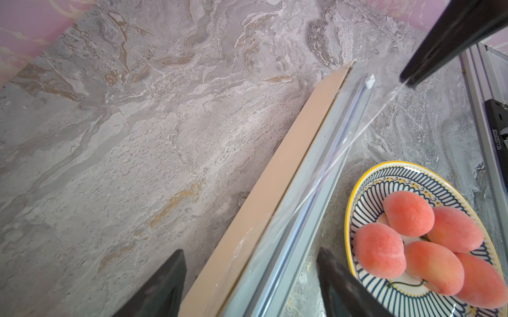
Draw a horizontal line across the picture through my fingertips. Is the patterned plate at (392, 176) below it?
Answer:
No
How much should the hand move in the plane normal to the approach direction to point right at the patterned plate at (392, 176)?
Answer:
Right by 19.4 centimetres; down by 4.7 centimetres
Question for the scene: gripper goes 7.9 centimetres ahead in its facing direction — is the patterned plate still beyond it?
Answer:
Yes
